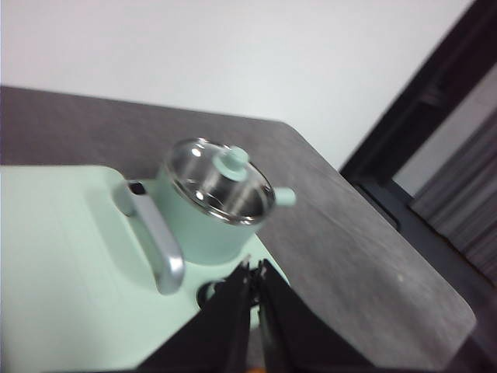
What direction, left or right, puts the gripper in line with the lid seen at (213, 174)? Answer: left
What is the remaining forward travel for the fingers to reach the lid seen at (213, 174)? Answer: 339 mm
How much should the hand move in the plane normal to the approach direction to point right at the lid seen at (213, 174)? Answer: left: 56 mm, then down: 77 mm
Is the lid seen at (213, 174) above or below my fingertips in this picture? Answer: above
